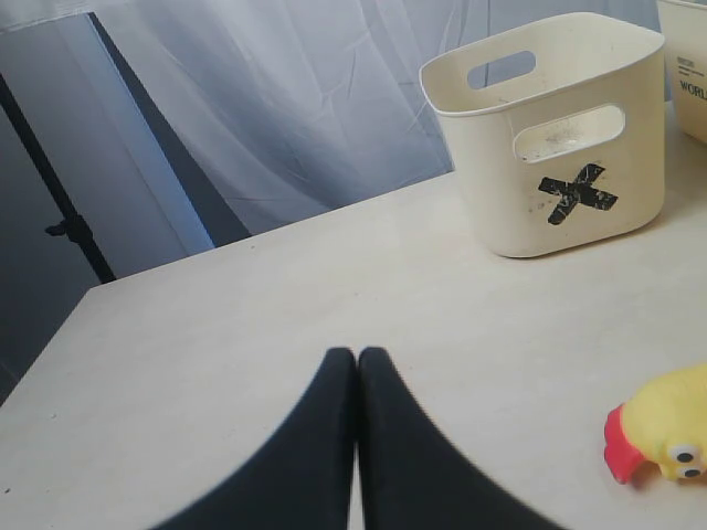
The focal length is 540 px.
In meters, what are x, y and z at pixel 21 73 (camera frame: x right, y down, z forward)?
(-0.503, -0.254, 0.837)

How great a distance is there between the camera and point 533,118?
1.307ft

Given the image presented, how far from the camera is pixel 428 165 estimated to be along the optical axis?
847 mm

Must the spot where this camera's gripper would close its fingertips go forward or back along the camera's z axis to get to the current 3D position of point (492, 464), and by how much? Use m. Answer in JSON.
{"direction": "forward", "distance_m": 0.196}

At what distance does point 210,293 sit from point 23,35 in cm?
52.2

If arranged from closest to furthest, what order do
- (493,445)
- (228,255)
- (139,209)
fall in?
(493,445)
(228,255)
(139,209)

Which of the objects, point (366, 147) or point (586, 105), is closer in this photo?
point (586, 105)

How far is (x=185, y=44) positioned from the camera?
0.809m

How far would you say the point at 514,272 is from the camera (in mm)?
464

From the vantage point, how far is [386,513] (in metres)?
0.061

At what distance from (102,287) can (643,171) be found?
2.151ft

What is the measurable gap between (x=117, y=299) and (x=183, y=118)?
0.345m

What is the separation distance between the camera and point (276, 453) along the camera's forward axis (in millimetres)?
75

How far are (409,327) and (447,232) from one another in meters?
0.148

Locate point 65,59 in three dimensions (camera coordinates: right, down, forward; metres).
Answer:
(-0.446, -0.283, 0.857)

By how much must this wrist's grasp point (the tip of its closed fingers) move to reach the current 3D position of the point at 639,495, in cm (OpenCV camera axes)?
(14.2, 9.6, 15.5)

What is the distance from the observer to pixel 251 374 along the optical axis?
0.462m

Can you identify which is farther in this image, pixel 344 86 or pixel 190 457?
pixel 344 86

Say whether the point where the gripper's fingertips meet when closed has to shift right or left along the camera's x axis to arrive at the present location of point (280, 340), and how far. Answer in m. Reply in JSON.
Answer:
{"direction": "left", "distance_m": 0.066}

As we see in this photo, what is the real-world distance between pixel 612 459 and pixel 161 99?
81.8cm

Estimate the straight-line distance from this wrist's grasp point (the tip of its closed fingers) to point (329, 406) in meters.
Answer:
0.031

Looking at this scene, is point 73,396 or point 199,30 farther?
point 199,30

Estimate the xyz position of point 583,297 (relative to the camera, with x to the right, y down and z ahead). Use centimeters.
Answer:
(17.4, 4.3, 41.0)

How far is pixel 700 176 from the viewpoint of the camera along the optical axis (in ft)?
1.627

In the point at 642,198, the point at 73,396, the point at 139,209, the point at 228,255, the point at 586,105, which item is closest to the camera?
the point at 586,105

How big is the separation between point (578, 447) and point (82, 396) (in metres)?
0.439

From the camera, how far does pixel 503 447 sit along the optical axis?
323 millimetres
